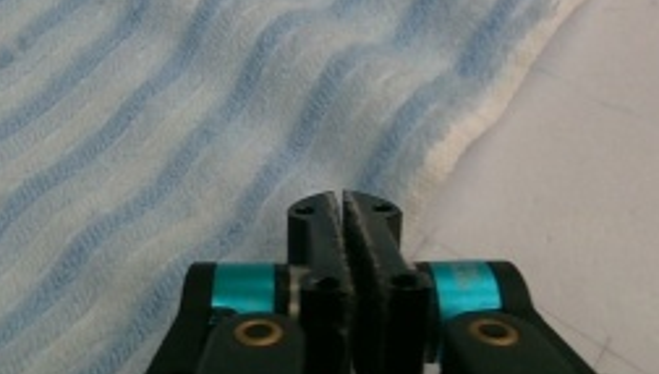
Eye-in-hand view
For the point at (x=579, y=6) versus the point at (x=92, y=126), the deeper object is the point at (x=579, y=6).
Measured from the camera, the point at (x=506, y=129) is 5.5 inches away.
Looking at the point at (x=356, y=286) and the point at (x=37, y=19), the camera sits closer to the point at (x=356, y=286).
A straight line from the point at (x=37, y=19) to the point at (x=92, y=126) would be 1.6 inches long.
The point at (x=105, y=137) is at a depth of 4.9 inches.
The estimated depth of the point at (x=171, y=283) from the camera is 4.2 inches.
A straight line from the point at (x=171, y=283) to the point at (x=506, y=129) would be 3.3 inches long.
